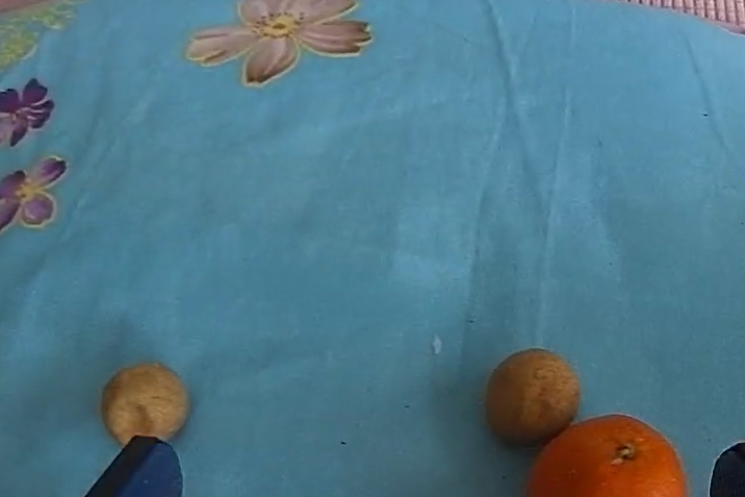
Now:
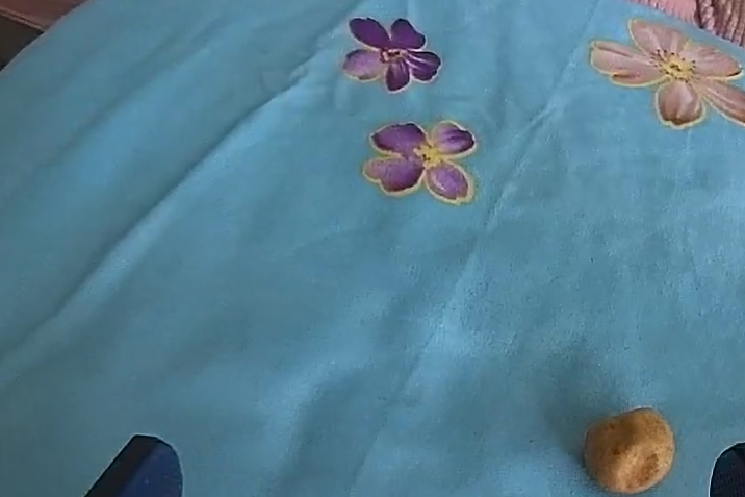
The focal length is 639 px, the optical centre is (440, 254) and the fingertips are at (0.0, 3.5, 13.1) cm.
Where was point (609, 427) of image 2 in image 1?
[106, 388]
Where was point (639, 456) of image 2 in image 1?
[127, 409]
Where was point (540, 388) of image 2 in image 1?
[86, 366]
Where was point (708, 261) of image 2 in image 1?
[260, 205]
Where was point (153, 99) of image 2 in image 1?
out of view
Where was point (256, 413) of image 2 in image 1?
out of view
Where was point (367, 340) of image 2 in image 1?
out of view
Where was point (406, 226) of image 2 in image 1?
[1, 259]
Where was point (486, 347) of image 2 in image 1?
[52, 341]
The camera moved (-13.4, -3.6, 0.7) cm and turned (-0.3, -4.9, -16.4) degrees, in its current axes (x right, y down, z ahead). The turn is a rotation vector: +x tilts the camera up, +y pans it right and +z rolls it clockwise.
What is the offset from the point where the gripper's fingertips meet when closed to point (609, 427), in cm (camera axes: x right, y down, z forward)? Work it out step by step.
In image 1: (106, 388)
Lens distortion: too large to triangulate
Estimated depth ≈ 16.4 cm
Right of the camera ≈ 4.5 cm
Down from the camera ≈ 4.7 cm
Offset = (right, down, depth) - fingertips = (4.5, 4.7, 16.4) - (0.0, 3.5, 13.1) = (4.5, 1.2, 3.3) cm
Would closing now pinch that exact spot? no
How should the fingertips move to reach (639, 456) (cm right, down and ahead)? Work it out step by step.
In image 1: (127, 409)
Lens distortion: too large to triangulate
Estimated depth ≈ 15.9 cm
Right of the camera ≈ 5.3 cm
Down from the camera ≈ 5.4 cm
Offset = (right, down, depth) - fingertips = (5.3, 5.4, 15.9) - (0.0, 3.5, 13.1) = (5.3, 1.9, 2.8) cm
Would closing now pinch that exact spot? no
